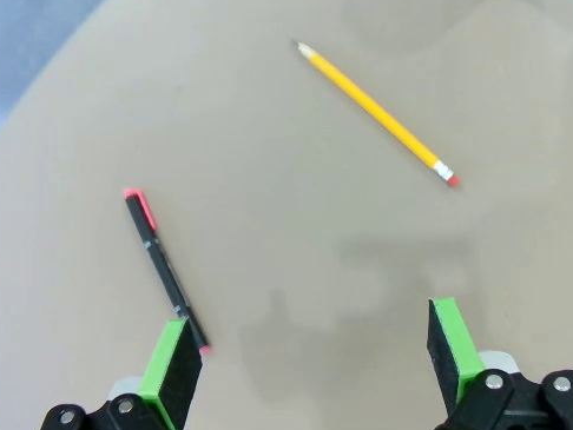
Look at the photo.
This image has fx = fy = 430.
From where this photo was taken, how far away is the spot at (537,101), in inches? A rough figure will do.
10in.

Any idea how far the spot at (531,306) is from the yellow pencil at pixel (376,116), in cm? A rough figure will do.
16cm.

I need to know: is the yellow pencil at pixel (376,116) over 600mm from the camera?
No.

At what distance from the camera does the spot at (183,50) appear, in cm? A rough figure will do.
34cm.

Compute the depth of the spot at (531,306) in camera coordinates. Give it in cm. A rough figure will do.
24cm.

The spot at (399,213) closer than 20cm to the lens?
No.

